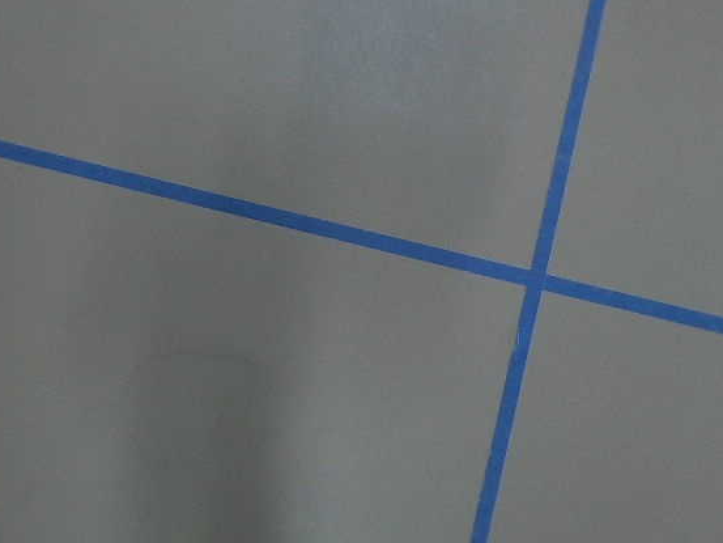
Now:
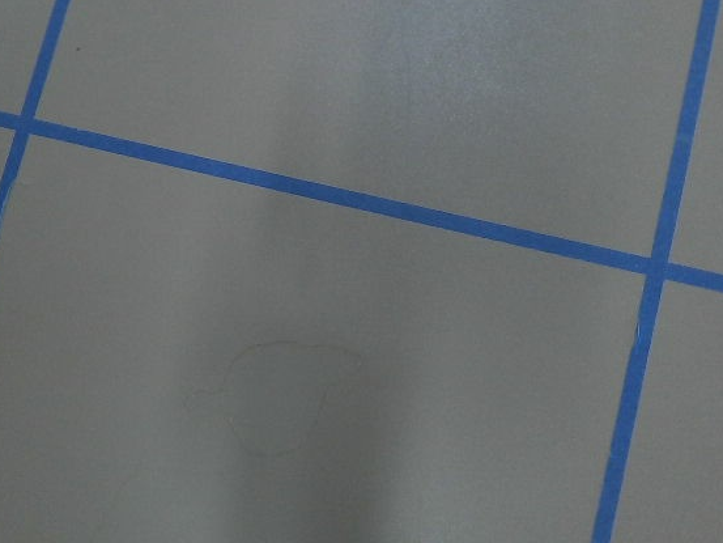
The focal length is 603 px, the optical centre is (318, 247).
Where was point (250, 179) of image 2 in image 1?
[149, 189]
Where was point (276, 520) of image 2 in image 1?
[175, 525]
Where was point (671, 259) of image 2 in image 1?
[549, 272]
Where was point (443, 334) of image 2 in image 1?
[339, 342]
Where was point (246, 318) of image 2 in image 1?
[145, 329]
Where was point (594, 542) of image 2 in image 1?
[474, 534]
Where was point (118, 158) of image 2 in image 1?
[11, 165]
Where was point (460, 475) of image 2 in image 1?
[353, 476]
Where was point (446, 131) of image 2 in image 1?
[344, 145]
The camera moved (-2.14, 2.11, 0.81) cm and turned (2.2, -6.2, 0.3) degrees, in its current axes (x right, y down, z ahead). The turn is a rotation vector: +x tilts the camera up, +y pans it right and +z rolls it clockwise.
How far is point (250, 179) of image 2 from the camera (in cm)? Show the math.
In image 1: (149, 189)
Lens distortion: small
With the camera's turn undone = (149, 189) rotated by (-2.2, 6.2, -0.3) degrees = (218, 214)
Disparity in y = 214 − 179 = 35 px
Pixels from centre = 214 − 247 = -33 px
Depth = (focal length × move down − pixels from centre × move ahead) ÷ disparity = (603 × 2.11 − (-33) × 0.81) ÷ 35 = (1272.33 − (-26.73)) ÷ 35 = 1299.06 ÷ 35 = 37.1 cm
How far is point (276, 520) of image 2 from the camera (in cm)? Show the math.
In image 1: (175, 525)
Lens distortion: small
With the camera's turn undone = (175, 525) rotated by (-2.2, 6.2, -0.3) degrees = (242, 548)
Disparity in x = 242 − 276 = -34 px
Pixels from centre = 242 − 318 = -76 px
Depth = (focal length × move right − pixels from centre × move ahead) ÷ disparity = (603 × (-2.14) − (-76) × 0.81) ÷ (-34) = (-1290.42 − (-61.56)) ÷ (-34) = -1228.86 ÷ (-34) = 36.1 cm
